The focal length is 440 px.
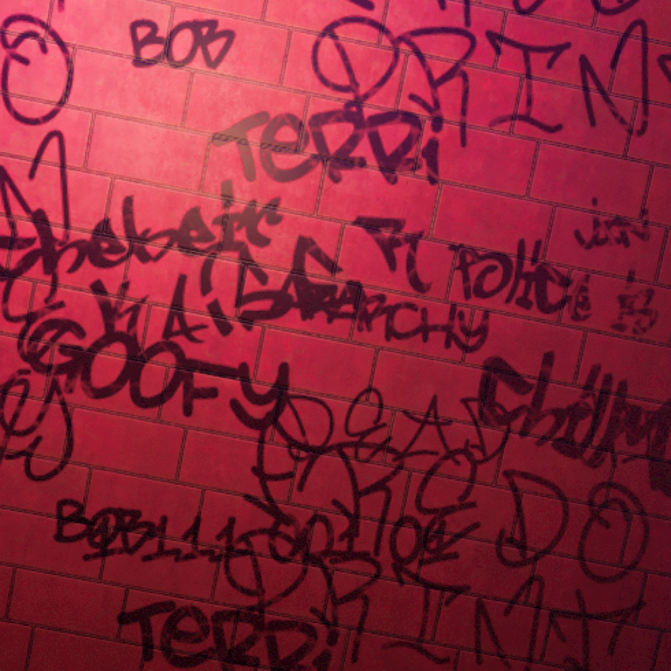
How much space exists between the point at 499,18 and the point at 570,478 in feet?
13.2

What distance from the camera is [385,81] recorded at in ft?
11.9

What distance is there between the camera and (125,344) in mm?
3694

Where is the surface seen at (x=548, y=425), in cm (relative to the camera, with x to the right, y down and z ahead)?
(185, 77, 401)

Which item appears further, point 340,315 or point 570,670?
point 570,670

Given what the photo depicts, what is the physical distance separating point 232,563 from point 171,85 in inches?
164

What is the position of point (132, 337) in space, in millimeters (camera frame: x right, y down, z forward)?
(-1764, 10, 3692)

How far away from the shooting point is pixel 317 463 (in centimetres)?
391

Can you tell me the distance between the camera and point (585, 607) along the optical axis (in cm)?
420

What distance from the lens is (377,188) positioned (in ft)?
12.2

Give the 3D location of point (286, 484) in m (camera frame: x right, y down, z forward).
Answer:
(-0.44, 1.29, 3.91)

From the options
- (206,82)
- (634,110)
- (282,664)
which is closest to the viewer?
(206,82)

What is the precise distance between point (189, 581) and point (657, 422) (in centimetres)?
436

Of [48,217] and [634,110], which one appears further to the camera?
[634,110]

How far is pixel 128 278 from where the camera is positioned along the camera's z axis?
364 cm

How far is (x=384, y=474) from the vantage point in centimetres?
396

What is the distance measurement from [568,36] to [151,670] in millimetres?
6602

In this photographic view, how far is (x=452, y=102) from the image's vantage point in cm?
368

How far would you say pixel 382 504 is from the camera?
13.1 ft

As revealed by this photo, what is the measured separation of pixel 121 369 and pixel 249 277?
1.37 metres

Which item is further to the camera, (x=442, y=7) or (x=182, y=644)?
(x=182, y=644)

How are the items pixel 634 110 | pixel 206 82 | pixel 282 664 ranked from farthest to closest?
pixel 282 664, pixel 634 110, pixel 206 82

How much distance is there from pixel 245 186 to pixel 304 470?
8.23 ft
